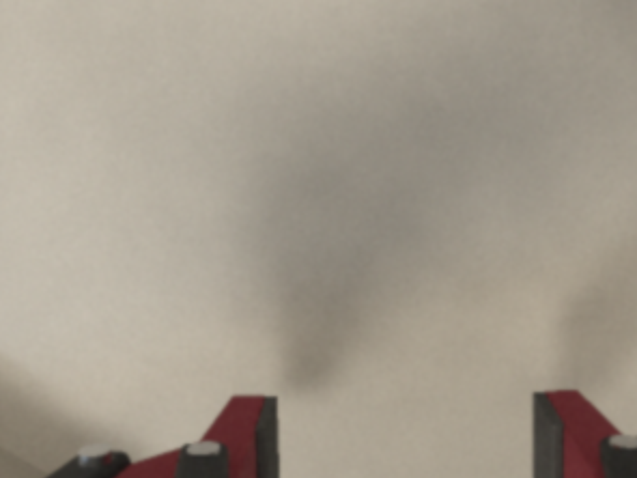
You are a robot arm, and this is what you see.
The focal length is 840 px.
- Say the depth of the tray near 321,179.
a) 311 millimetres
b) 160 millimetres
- b)
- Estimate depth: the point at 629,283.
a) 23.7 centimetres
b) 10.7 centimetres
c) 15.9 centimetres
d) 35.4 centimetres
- c)
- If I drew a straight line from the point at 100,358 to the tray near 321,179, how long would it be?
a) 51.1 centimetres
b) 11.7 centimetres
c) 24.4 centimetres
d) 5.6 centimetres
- d)
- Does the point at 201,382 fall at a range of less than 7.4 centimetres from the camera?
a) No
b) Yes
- a)
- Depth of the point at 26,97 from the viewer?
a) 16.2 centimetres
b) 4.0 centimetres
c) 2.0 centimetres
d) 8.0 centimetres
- a)
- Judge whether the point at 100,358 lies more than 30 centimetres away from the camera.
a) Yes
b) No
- b)
